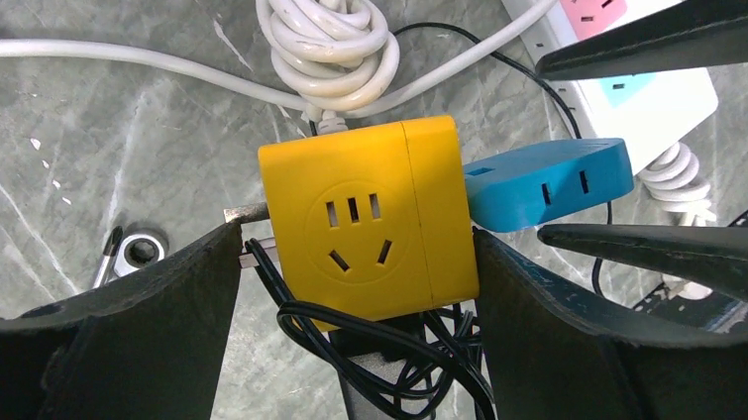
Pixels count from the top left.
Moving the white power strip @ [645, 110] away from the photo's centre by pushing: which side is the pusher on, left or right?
left
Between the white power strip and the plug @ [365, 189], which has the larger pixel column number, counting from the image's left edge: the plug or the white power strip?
the white power strip
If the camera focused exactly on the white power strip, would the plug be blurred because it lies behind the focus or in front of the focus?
in front of the focus
